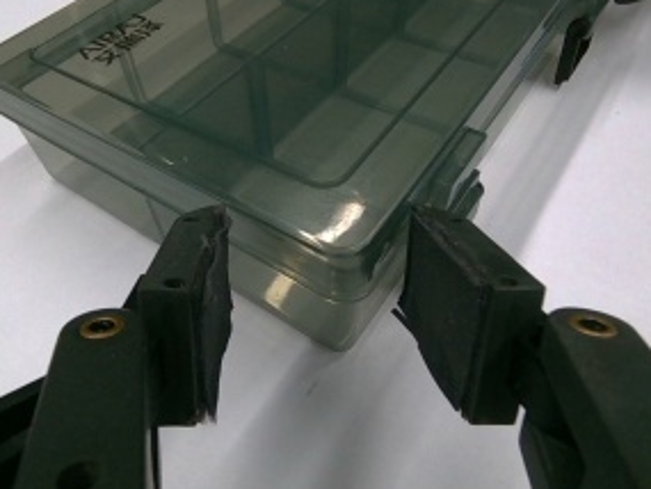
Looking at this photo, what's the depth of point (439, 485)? 11.3cm
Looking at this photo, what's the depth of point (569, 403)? 6.3cm
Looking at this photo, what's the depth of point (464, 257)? 8.4cm
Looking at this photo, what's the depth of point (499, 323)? 7.6cm
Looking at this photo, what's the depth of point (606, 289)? 14.5cm
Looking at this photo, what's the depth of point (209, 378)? 7.9cm
